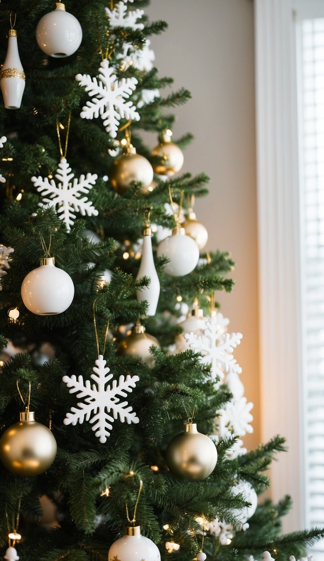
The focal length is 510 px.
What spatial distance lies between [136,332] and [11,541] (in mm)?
459

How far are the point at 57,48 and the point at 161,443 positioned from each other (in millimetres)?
875

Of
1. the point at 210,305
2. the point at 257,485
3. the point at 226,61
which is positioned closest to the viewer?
the point at 257,485

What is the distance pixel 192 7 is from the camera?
1782mm

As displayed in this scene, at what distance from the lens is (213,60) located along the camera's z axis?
1.76 meters

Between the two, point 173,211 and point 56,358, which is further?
point 173,211

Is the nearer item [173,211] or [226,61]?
[173,211]

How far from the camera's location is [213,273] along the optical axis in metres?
1.33

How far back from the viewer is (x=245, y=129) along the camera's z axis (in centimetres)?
172

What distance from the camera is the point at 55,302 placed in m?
0.87

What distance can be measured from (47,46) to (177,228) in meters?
0.48

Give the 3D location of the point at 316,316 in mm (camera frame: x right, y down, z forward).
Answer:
(501, 117, 1639)

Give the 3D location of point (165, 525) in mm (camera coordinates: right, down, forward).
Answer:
(6, 449, 927)

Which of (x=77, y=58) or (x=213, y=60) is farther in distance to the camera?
(x=213, y=60)

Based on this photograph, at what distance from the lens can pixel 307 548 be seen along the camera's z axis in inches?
52.6

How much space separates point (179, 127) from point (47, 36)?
803 mm

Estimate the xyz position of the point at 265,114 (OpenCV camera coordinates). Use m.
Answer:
(0.34, -0.54, 1.66)

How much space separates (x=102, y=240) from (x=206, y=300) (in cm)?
34

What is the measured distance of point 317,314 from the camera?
1638 mm

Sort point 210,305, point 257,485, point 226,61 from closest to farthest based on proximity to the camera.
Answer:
point 257,485 < point 210,305 < point 226,61

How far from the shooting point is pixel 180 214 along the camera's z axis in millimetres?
1267

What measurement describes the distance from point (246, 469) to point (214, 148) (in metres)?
1.08

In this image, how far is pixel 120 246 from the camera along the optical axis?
1332 millimetres
